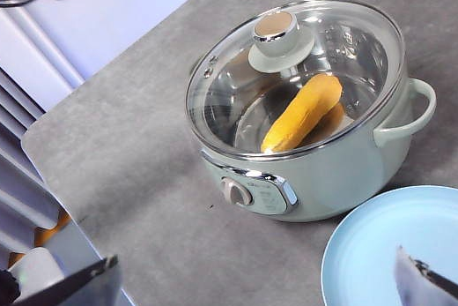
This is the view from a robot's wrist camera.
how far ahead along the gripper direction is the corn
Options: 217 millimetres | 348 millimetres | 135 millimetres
348 millimetres
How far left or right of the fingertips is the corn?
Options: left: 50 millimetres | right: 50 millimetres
right: 50 millimetres
